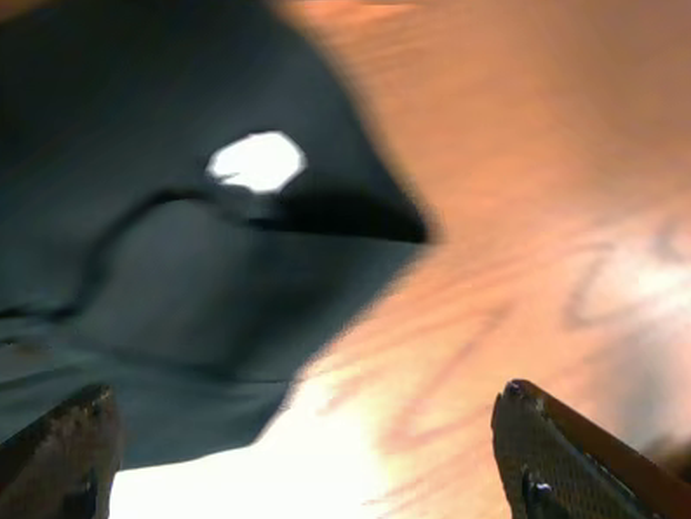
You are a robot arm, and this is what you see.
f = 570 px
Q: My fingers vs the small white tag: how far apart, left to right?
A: It's 2.4 cm to the left.
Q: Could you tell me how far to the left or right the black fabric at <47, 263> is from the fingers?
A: About 10.6 cm to the left, I think.
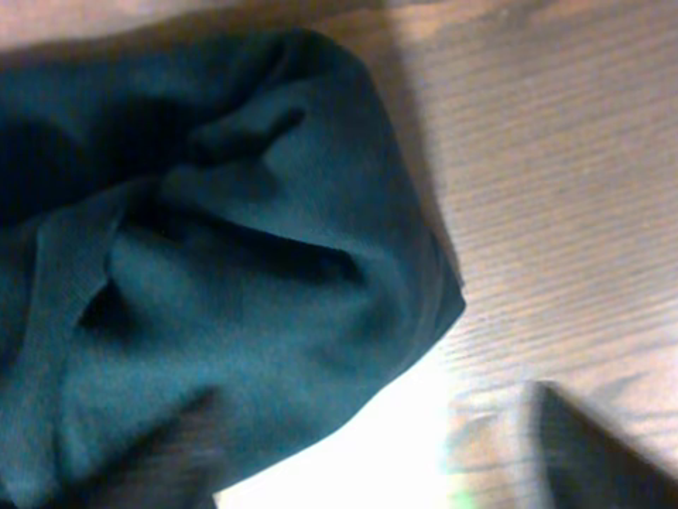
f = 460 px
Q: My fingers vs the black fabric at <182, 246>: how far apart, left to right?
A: It's 4.5 cm to the left.
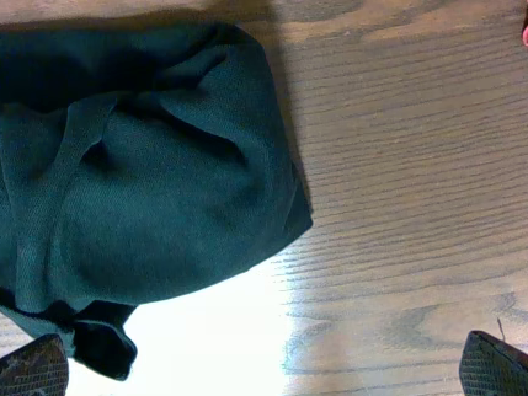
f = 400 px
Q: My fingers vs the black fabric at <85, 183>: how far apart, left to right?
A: It's 7.1 cm to the left.
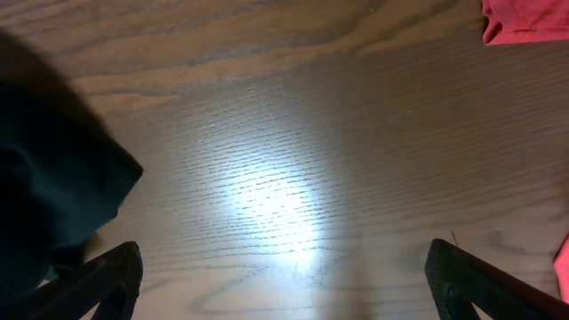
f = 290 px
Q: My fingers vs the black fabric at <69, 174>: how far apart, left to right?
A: It's 17.2 cm to the left.
